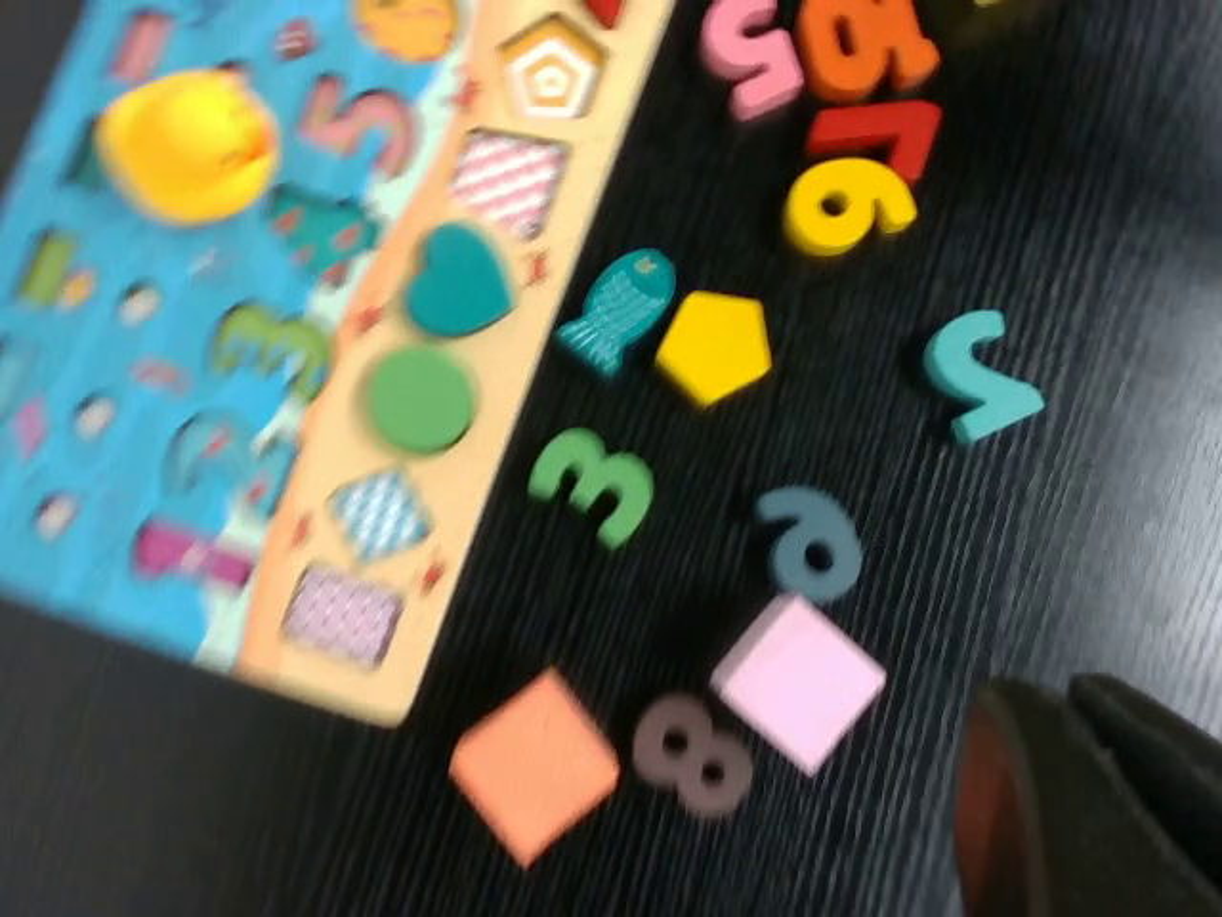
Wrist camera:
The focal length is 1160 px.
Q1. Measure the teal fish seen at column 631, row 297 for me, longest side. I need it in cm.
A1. 4.3 cm.

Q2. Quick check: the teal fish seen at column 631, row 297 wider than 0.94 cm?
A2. Yes.

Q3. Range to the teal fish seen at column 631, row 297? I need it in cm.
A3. 36.8 cm.

